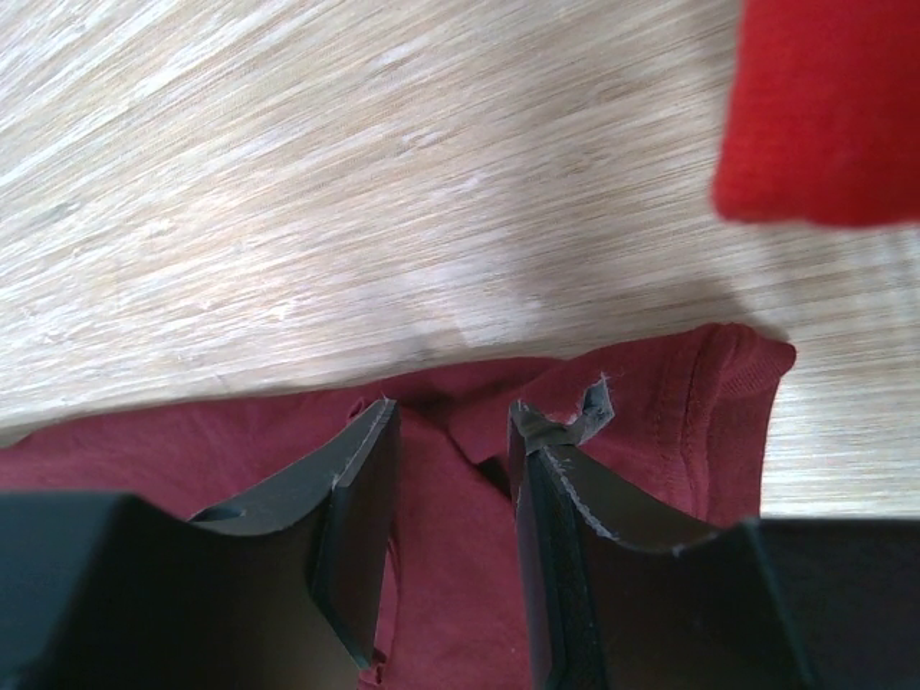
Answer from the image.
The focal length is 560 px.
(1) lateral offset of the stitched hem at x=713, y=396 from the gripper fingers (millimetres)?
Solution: right by 62 millimetres
